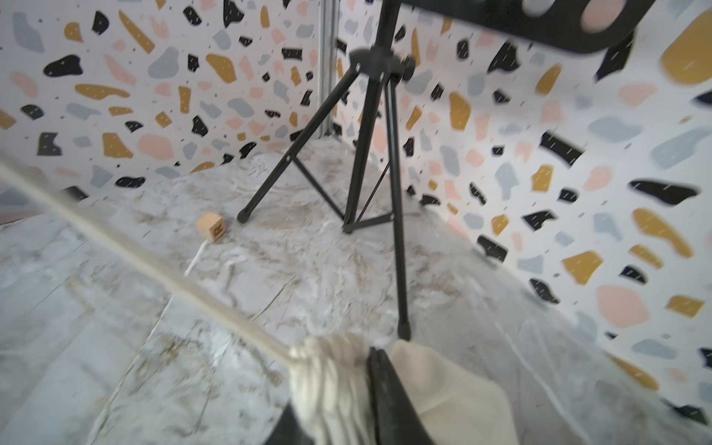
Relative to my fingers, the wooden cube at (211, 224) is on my left.
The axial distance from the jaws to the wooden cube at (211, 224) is 28.6 cm.
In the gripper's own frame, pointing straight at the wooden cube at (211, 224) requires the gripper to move down.
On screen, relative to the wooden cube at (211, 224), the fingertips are lower.
